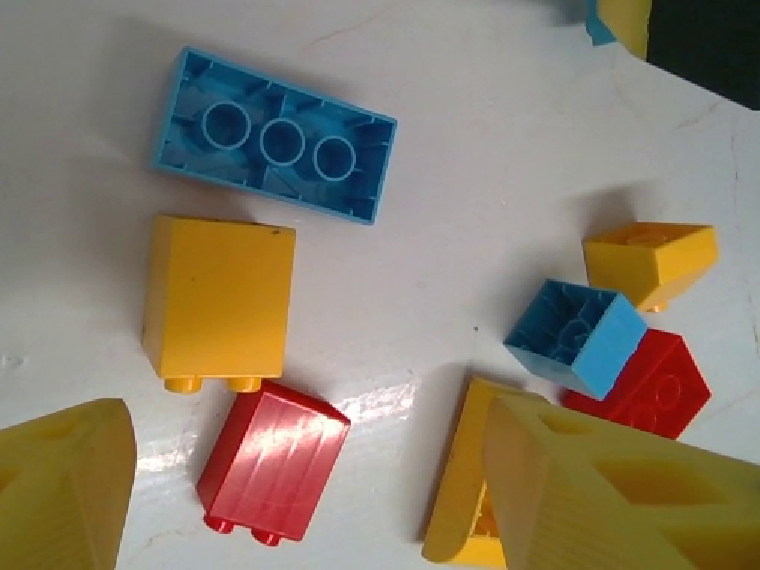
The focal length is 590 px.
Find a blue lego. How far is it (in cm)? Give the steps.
Pixel: (259, 134)
Opposite edges: (168, 106), (386, 164)
Size in pixels = √((386 - 168)² + (164 - 106)²) = 226 px
Real size ≈ 6.3 cm
Distance = focal length · real size / size in pixels = 590 · 6.3 / 226 = 16.4 cm
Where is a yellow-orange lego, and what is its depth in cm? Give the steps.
Pixel: (218, 284)
Opposite edges: (210, 377), (225, 222)
Size in pixels = √((225 - 210)² + (377 - 222)²) = 156 px
Real size ≈ 3.8 cm
Distance = focal length · real size / size in pixels = 590 · 3.8 / 156 = 14.4 cm
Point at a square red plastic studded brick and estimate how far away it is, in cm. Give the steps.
Pixel: (275, 453)
Opposite edges: (243, 526), (300, 393)
Size in pixels = √((300 - 243)² + (526 - 393)²) = 145 px
Real size ≈ 3.9 cm
Distance = focal length · real size / size in pixels = 590 · 3.9 / 145 = 15.9 cm
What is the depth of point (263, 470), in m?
0.17
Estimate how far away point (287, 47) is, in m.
0.18
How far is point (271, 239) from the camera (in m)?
0.15
